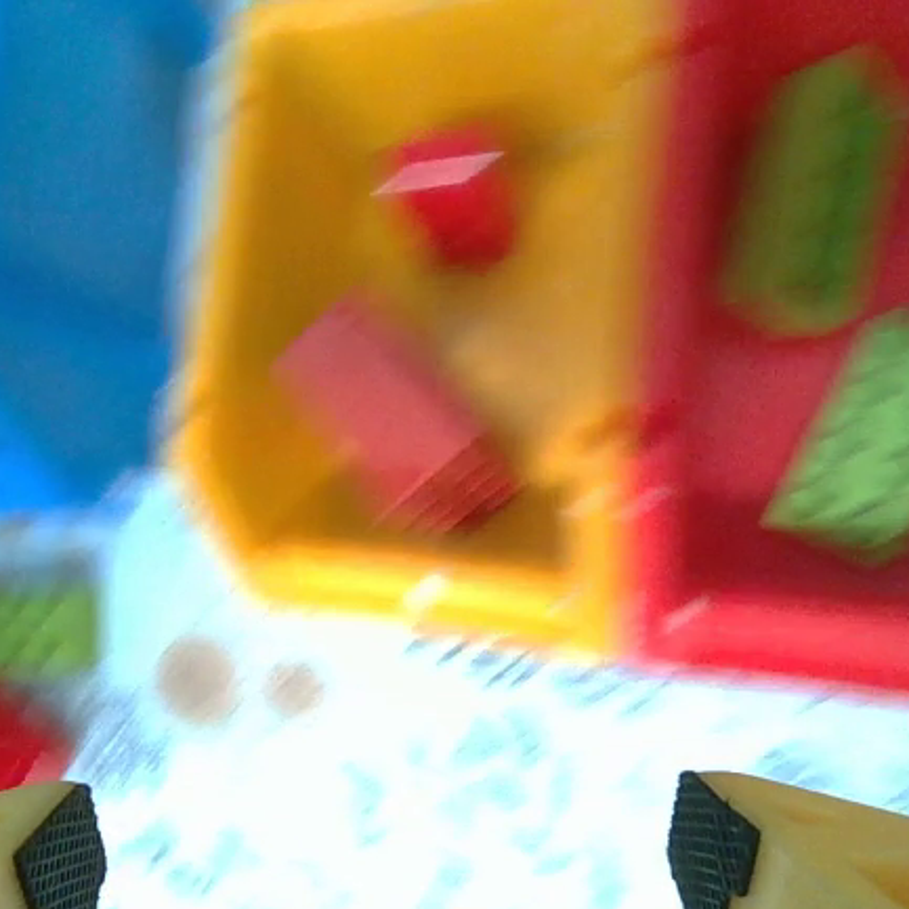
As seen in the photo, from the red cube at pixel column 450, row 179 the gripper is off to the left.
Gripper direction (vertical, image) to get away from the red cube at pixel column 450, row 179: down.
